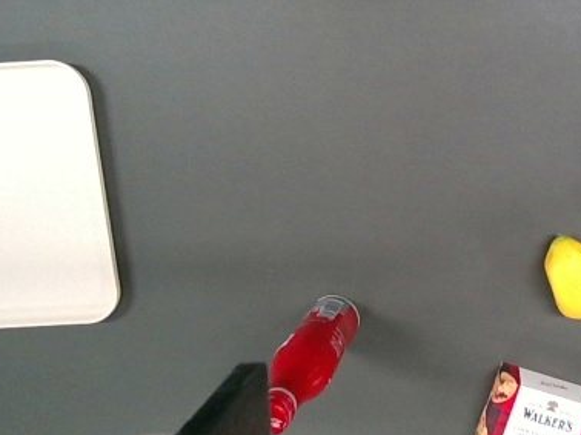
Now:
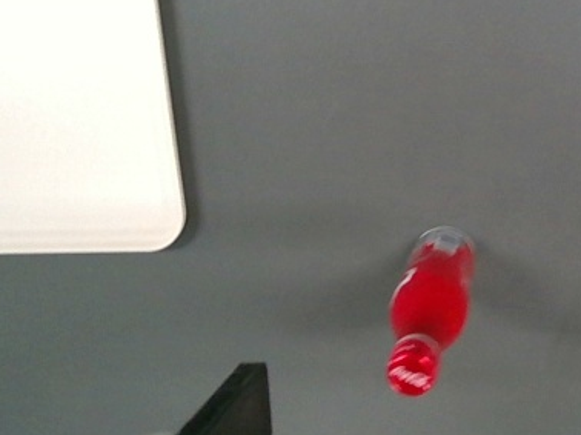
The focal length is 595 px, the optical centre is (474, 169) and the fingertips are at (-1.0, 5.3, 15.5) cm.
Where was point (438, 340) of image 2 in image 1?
[297, 393]
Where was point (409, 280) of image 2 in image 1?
[288, 342]
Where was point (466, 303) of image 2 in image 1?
[336, 360]
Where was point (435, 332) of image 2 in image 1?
[297, 387]
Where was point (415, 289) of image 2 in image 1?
[290, 350]
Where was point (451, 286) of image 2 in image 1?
[321, 347]
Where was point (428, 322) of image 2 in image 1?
[293, 377]
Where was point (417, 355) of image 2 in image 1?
[278, 405]
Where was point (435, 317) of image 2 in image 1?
[300, 374]
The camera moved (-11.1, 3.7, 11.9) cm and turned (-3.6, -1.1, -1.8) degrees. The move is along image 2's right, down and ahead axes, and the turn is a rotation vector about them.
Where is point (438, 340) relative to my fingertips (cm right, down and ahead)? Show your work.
Match in image 1: (297, 393)
Lens distortion: small
Without the rotation = (297, 393) rotated by (3.6, 1.1, 1.8) degrees = (307, 345)
Disparity in x = 307 − 438 = -131 px
Pixels from centre = 307 − 474 = -167 px
Depth = (focal length × move right − pixels from centre × move ahead) ÷ disparity = (595 × (-11.1) − (-167) × 11.9) ÷ (-131) = (-6604.5 − (-1987.3)) ÷ (-131) = -4617.2 ÷ (-131) = 35.2 cm
Right of the camera = (x − centre x) × depth ÷ focal length = (438 − 474) × 35.2 ÷ 595 = -2.1 cm
Down from the camera = (y − centre y) × depth ÷ focal length = (340 − 169) × 35.2 ÷ 595 = 10.1 cm
Offset = (right, down, depth) − fingertips = (-2.1, 10.1, 35.2) − (-1.0, 5.3, 15.5) = (-1.1, 4.8, 19.7) cm
If I closed now, would that point be between the fingertips? no
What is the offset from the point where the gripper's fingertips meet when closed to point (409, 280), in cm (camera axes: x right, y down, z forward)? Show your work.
Match in image 1: (288, 342)
Lens distortion: small
Without the rotation = (288, 342) rotated by (3.6, 1.1, 1.8) degrees = (299, 296)
Disparity in x = 299 − 409 = -110 px
Pixels from centre = 299 − 474 = -175 px
Depth = (focal length × move right − pixels from centre × move ahead) ÷ disparity = (595 × (-11.1) − (-175) × 11.9) ÷ (-110) = (-6604.5 − (-2082.5)) ÷ (-110) = -4522 ÷ (-110) = 41.1 cm
Right of the camera = (x − centre x) × depth ÷ focal length = (409 − 474) × 41.1 ÷ 595 = -4.5 cm
Down from the camera = (y − centre y) × depth ÷ focal length = (280 − 169) × 41.1 ÷ 595 = 7.7 cm
Offset = (right, down, depth) − fingertips = (-4.5, 7.7, 41.1) − (-1.0, 5.3, 15.5) = (-3.5, 2.4, 25.6) cm
If I closed now, would that point be between the fingertips? no
